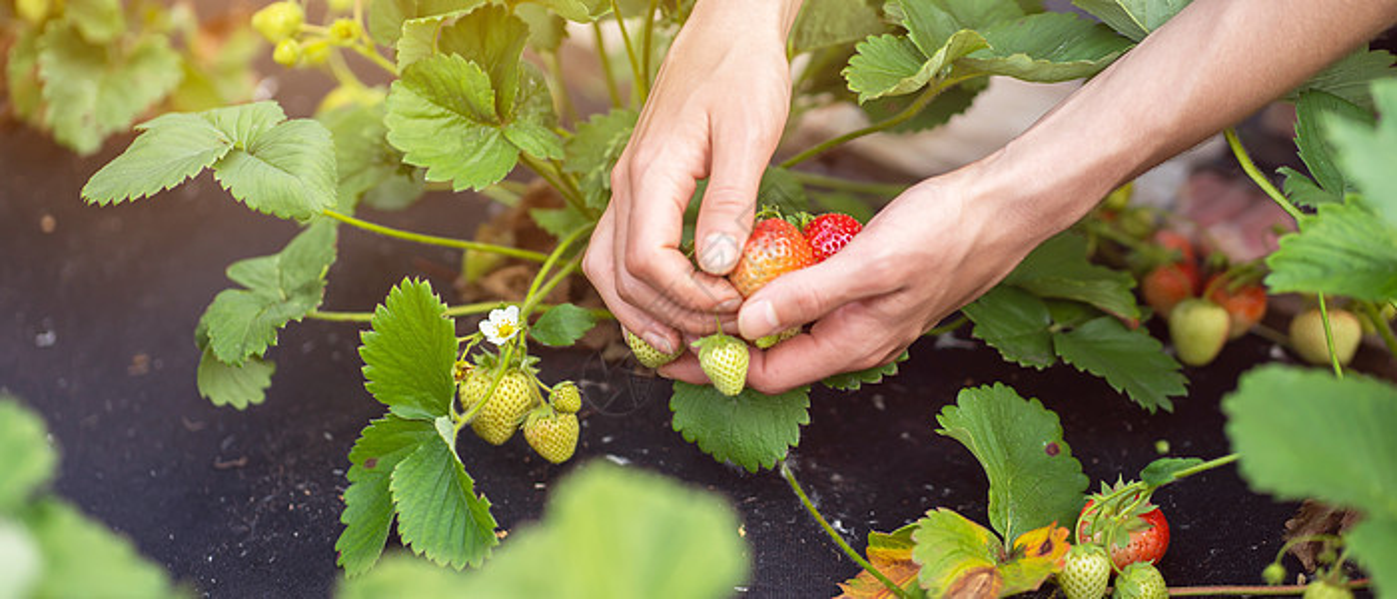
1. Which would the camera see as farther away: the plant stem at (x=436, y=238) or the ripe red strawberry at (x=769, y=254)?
The plant stem, it's more distant.
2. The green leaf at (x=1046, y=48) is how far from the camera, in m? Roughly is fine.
Roughly 0.73 m.
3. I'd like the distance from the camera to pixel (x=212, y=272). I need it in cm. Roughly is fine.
Roughly 95 cm from the viewpoint.
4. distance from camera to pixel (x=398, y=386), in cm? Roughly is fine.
Roughly 67 cm from the viewpoint.
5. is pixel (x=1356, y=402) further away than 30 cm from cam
yes
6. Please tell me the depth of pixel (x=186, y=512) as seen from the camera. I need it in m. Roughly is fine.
0.76 m from the camera.
